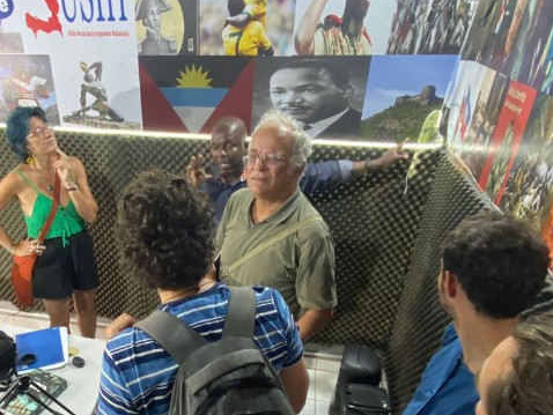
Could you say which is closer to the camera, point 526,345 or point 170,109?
point 526,345

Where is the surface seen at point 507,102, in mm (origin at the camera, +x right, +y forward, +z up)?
(967, 2336, 420)

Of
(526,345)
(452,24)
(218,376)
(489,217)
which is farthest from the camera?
(452,24)

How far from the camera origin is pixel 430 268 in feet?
9.20

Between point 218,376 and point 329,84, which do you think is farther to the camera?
point 329,84

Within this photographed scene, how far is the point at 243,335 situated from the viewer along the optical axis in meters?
1.22

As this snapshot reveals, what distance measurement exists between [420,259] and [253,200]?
1205 millimetres

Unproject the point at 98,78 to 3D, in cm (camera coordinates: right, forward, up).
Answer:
(-127, 320, 89)

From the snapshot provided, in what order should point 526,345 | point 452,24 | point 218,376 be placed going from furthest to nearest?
point 452,24
point 218,376
point 526,345

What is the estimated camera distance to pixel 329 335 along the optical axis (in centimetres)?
367

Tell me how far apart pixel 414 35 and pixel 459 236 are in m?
1.88

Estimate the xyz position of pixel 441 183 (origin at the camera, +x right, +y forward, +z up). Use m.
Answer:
(0.95, 3.05, 0.10)

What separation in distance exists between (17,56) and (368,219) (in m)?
2.74

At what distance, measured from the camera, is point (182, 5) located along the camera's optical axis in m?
3.00

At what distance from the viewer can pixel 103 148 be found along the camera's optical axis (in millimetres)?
3337

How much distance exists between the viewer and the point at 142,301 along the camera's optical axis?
12.2 feet

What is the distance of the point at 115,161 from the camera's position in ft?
11.0

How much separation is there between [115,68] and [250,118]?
997 mm

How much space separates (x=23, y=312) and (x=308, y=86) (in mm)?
3231

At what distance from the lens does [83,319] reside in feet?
10.6

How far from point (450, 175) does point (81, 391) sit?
2.36m

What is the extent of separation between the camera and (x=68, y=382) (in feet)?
6.17

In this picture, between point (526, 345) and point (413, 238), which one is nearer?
point (526, 345)
